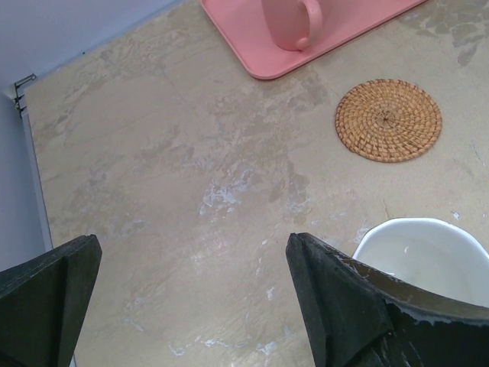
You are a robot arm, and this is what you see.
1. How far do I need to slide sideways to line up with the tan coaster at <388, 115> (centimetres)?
Something like 20.4 centimetres to the right.
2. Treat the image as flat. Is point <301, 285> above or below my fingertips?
Point <301, 285> appears below the fingertips in the image.
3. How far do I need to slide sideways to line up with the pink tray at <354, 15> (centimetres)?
Something like 19.6 centimetres to the right.
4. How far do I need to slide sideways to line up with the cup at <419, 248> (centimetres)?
Something like 14.7 centimetres to the right.
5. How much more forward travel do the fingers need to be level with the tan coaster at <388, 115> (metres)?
Looks like 0.221 metres.
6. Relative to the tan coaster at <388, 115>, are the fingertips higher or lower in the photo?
In the photo, the fingertips appear lower than the tan coaster at <388, 115>.
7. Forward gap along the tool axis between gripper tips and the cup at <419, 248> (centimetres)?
Close to 3.5 centimetres.
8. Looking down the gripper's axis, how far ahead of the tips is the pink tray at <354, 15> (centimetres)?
37.5 centimetres more.
